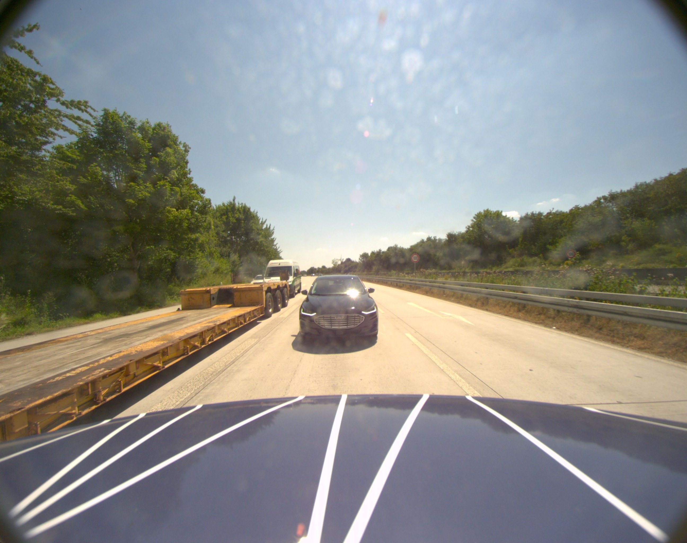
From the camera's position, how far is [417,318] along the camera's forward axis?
27.5 feet

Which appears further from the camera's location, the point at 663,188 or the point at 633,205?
the point at 633,205

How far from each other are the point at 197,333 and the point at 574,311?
8669 millimetres

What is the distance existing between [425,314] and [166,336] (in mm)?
7821

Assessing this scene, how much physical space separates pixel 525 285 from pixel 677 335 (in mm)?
5141

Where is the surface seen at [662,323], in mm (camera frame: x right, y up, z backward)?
(5617, -869, -4269)

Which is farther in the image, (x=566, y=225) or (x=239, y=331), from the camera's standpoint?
(x=566, y=225)

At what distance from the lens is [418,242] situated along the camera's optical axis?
5940cm

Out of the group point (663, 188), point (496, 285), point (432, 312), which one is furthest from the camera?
point (663, 188)

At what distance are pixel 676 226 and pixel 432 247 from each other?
36.6m

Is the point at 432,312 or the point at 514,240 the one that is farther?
the point at 514,240

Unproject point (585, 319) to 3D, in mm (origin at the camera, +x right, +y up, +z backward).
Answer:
(5604, -1041, -5608)

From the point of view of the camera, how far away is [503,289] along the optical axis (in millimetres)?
8755

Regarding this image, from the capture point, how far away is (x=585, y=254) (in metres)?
22.3

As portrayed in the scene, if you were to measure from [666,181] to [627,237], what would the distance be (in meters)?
4.89

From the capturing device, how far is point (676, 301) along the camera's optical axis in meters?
4.86

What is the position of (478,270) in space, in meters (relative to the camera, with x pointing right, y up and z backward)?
(18.68, 0.49, -33.85)

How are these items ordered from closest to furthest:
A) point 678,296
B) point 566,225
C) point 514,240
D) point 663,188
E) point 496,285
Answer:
point 678,296, point 496,285, point 663,188, point 566,225, point 514,240

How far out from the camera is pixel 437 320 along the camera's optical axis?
7860mm

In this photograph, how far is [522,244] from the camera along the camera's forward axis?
30649mm

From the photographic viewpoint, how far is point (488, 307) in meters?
9.35

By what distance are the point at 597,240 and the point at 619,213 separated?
306 cm

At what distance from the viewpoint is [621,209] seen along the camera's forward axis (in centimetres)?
1949
